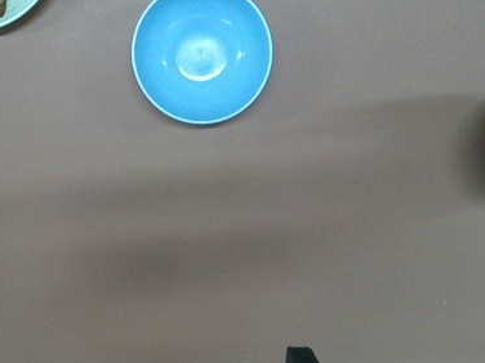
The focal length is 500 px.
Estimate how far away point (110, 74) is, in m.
0.53
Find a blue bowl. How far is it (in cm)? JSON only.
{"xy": [200, 48], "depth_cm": 50.8}
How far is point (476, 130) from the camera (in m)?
0.53
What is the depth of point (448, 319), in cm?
57.1
